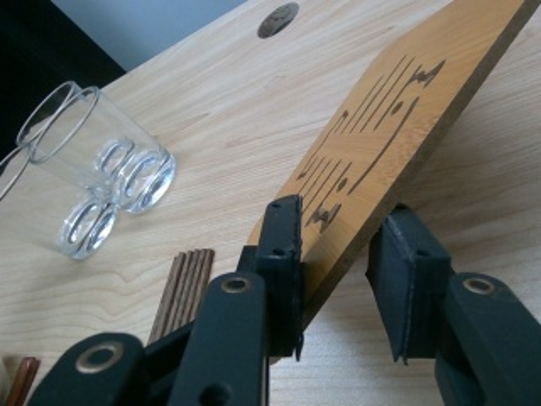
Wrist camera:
distance camera the surface at <303, 32> Answer: around 12.7 in
Depth comparison between the surface at <173, 51> and the surface at <60, 176>: which is farther? Answer: the surface at <173, 51>
Report the depth value at the surface at <83, 51>. Answer: around 60.6 in
